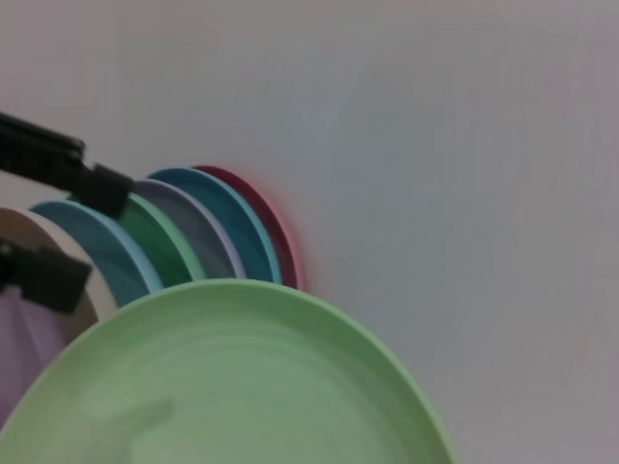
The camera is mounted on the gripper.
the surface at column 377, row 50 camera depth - 40.6 cm
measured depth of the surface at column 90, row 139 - 58.5 cm
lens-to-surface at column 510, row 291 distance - 40.3 cm
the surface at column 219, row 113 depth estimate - 49.2 cm
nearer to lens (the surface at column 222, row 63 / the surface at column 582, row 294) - The surface at column 582, row 294
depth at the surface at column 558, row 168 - 36.9 cm
